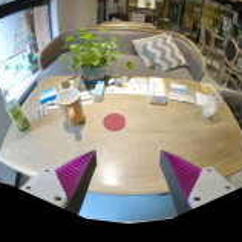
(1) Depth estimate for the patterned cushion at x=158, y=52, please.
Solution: about 123.9 cm
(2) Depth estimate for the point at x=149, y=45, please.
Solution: about 127.2 cm
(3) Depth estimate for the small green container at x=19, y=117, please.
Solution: about 41.5 cm
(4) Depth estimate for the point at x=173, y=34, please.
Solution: about 129.6 cm
